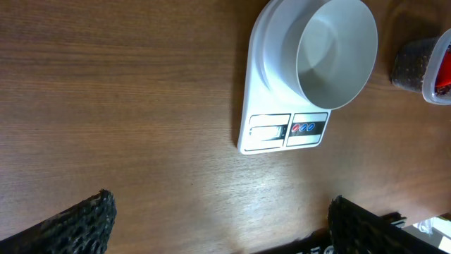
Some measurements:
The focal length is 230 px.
the scale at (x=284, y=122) approach depth from fingertips = 230 mm
the scale horizontal side vs hand = Right
